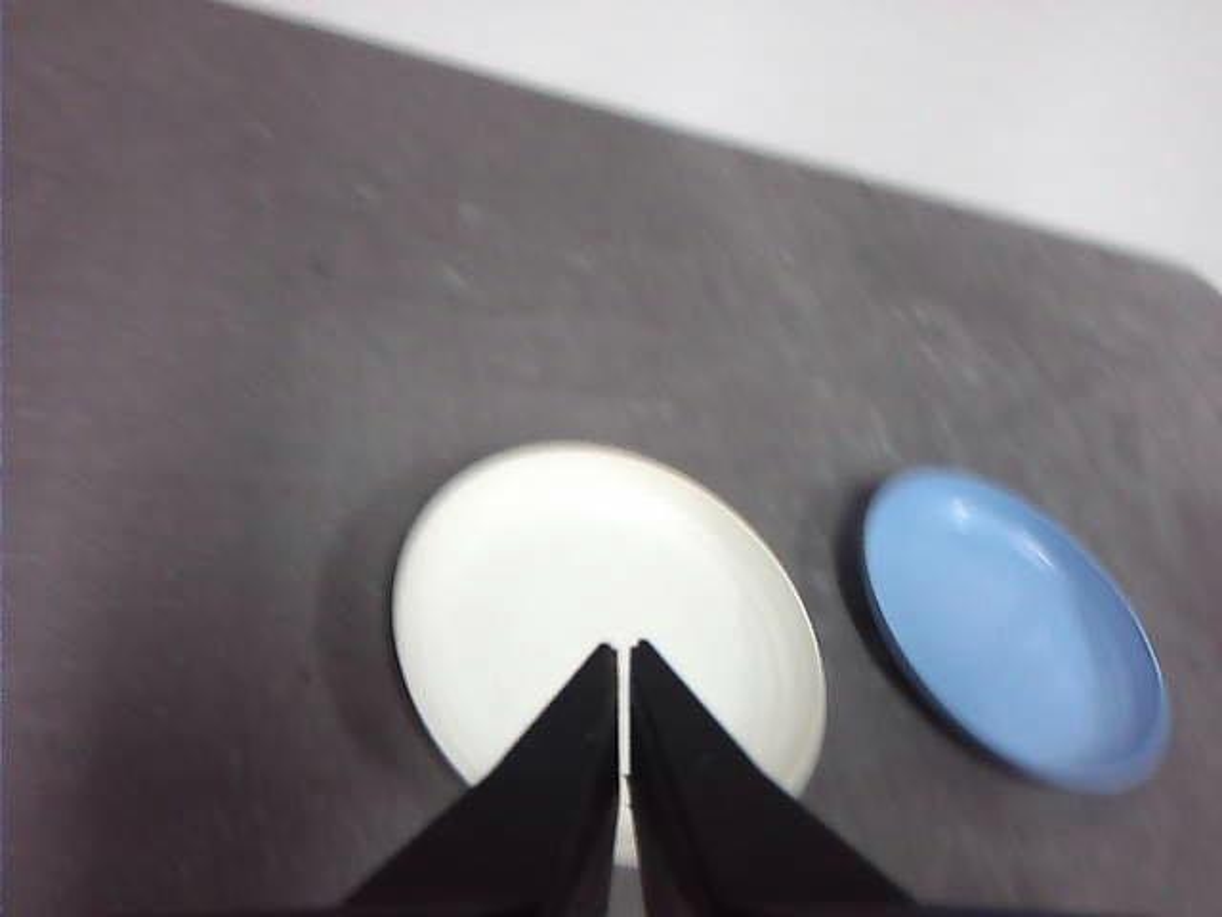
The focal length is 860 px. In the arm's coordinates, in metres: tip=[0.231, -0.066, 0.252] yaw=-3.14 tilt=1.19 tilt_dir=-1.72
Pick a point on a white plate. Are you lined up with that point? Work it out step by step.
White plate: at (558, 549)
Spot straight below the gripper: below the picture
Error right in the picture ≈ 0.045 m
Error up in the picture ≈ 0.210 m
Picture right, in the arm's axes = (cos(yaw), sin(yaw)) = (cos(-3.14), sin(-3.14)) = (-1.000, -0.002)
Picture up, in the arm's axes = (-sin(yaw), cos(yaw)) = (0.002, -1.000)
Move = error right × picture right + error up × picture up = 0.045 × (-1.000, -0.002) + 0.210 × (0.002, -1.000) = (-0.045, -0.210) m
Goal = tip + move = (0.231, -0.066) + (-0.045, -0.210) = (0.186, -0.276) m
Distance to move = √((-0.045)² + (-0.210)²) = 0.215 m
Lined up (within 0.02 m)? 0.215 ≥ 0.02, so no
